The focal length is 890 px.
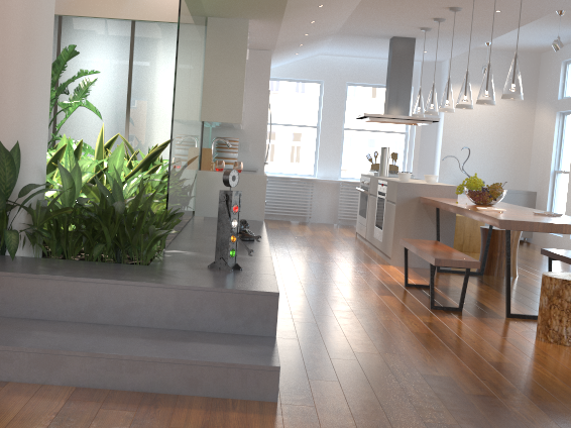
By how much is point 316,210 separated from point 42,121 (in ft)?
29.6

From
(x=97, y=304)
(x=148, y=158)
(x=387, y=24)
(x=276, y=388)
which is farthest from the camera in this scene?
(x=387, y=24)

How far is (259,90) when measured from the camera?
36.2 feet

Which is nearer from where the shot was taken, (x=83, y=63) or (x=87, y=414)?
(x=87, y=414)

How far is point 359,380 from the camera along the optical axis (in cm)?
425

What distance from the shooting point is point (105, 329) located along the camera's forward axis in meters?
4.18

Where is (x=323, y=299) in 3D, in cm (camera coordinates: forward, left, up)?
(653, -27, -62)

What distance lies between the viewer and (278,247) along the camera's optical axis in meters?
9.79

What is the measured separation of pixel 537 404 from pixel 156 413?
175 centimetres

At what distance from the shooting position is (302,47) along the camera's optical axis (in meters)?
11.6

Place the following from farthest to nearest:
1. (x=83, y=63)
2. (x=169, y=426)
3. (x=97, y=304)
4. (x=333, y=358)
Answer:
1. (x=83, y=63)
2. (x=333, y=358)
3. (x=97, y=304)
4. (x=169, y=426)

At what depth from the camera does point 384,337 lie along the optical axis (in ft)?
17.4

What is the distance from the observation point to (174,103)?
563cm

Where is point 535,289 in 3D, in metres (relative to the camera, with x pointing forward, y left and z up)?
(8.03, -2.19, -0.66)

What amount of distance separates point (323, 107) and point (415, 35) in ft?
9.98

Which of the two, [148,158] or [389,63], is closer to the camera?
[148,158]

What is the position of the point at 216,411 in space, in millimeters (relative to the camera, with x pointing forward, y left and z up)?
(3544, 276, -786)

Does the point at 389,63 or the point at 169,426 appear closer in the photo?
the point at 169,426

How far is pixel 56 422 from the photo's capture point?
10.6 ft

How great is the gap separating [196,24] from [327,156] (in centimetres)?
677

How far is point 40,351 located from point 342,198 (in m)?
10.3

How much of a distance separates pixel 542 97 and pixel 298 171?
3668mm

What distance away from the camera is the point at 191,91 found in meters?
7.07
